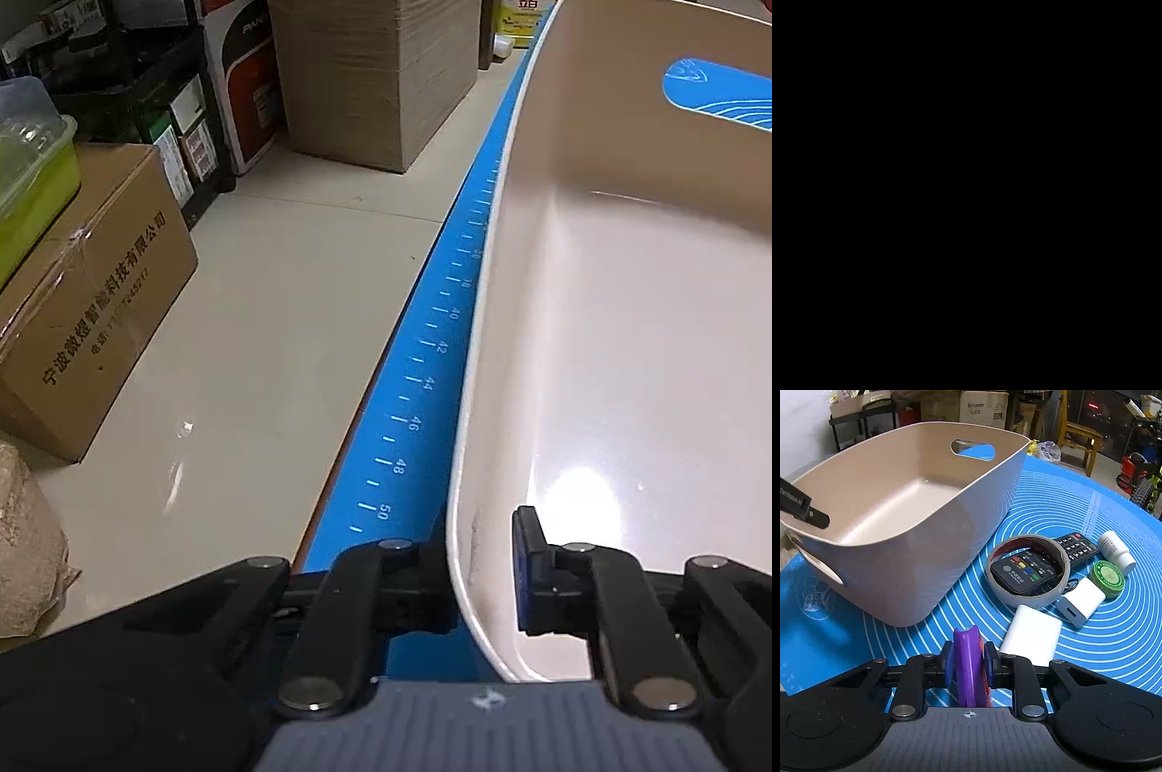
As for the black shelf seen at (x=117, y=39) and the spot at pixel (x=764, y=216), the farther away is the black shelf seen at (x=117, y=39).
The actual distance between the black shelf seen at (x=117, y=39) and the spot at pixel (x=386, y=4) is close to 16 inches.
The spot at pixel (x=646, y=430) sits 9 inches from the camera.
